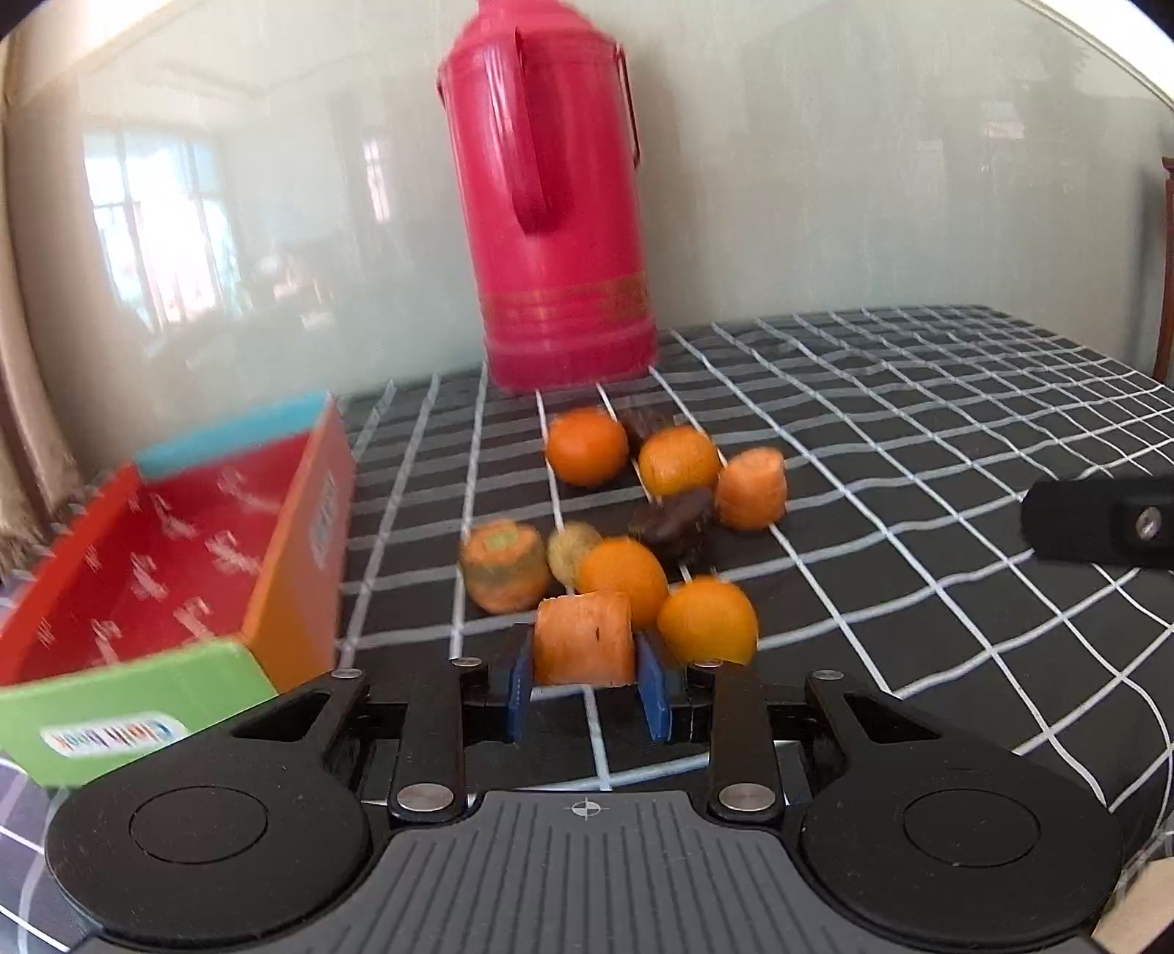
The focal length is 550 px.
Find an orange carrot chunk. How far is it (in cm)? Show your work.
Pixel: (585, 637)
Endpoints: (584, 594), (584, 685)
Size in pixels = 685 - 594 = 91 px
Real size ≈ 2.4 cm
Depth = focal length * real size / size in pixels = 550 * 2.4 / 91 = 14.5 cm
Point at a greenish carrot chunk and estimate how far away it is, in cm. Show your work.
Pixel: (505, 566)
Endpoints: (497, 519), (513, 612)
Size in pixels = sqrt((513 - 497)^2 + (612 - 519)^2) = 94 px
Real size ≈ 3.9 cm
Depth = focal length * real size / size in pixels = 550 * 3.9 / 94 = 22.8 cm
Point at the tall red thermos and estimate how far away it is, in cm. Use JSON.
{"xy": [562, 221], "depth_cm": 35.9}
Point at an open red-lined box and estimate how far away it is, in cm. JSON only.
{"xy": [169, 558], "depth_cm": 28.0}
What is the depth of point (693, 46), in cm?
40.9
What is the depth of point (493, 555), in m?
0.211
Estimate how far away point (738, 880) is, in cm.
4.6
